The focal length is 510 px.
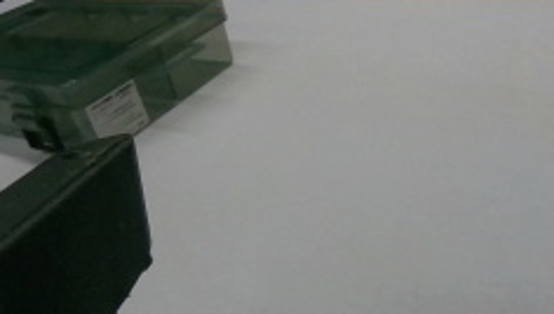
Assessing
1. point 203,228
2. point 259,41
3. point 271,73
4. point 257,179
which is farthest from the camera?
point 259,41

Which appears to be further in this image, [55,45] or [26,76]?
[55,45]

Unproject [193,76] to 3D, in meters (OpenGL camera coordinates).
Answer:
(-0.054, 0.054, -0.353)

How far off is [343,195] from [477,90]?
0.364 ft

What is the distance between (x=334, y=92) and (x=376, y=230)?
13.1cm

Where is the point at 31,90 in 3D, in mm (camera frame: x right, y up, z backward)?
(-131, 36, -300)

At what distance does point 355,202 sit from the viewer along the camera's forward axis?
22.0 cm

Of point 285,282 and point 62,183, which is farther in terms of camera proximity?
point 285,282

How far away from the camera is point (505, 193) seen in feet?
0.659

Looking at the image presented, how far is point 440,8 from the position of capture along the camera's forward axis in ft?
1.285

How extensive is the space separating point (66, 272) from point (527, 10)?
37.0 centimetres

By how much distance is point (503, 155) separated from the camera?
222 millimetres

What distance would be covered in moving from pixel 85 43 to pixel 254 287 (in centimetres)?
23.8

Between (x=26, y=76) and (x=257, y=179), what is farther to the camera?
(x=26, y=76)

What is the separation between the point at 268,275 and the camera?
0.648 ft

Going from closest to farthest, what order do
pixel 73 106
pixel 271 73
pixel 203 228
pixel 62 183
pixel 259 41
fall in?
1. pixel 62 183
2. pixel 203 228
3. pixel 73 106
4. pixel 271 73
5. pixel 259 41

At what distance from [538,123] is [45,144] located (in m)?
0.272

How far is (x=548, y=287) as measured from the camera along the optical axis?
158 mm

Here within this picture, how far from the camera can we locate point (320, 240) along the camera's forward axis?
0.675 ft

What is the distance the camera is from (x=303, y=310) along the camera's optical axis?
179mm

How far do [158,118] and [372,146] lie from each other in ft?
0.478

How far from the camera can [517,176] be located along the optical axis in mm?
207

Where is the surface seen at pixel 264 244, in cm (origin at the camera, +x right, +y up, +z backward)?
(-0.4, -3.6, -21.3)
